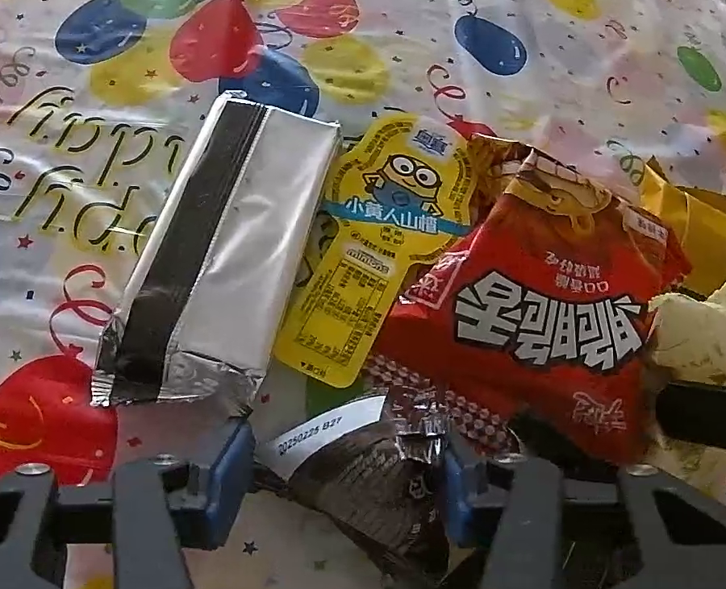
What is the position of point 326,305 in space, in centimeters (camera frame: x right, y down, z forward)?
(-1.1, 0.4, 18.8)

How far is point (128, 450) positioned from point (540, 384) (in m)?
0.126

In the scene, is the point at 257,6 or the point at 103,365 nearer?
the point at 103,365

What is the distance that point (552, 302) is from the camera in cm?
18.9

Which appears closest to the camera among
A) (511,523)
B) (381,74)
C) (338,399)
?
(511,523)

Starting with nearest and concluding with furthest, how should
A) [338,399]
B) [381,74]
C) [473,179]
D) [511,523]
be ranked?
[511,523] < [338,399] < [473,179] < [381,74]

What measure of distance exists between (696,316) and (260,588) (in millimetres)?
154

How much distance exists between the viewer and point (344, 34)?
0.880 feet

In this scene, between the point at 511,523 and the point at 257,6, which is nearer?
the point at 511,523

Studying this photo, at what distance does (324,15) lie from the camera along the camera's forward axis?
27.2 cm

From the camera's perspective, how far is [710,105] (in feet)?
1.097

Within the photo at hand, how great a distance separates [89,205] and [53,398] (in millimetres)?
71

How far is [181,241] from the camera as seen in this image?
176mm

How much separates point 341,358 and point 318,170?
65 millimetres

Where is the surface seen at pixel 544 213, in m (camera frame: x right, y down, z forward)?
(0.061, -0.027, 0.197)

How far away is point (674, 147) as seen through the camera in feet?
0.973

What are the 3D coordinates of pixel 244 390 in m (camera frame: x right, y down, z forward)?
(-0.033, 0.027, 0.165)

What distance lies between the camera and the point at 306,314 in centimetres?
18.5

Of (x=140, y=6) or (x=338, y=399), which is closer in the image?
(x=338, y=399)

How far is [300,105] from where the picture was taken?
0.238m

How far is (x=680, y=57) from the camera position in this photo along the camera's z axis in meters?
0.352

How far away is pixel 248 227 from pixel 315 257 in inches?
0.97

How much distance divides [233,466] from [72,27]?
0.728ft
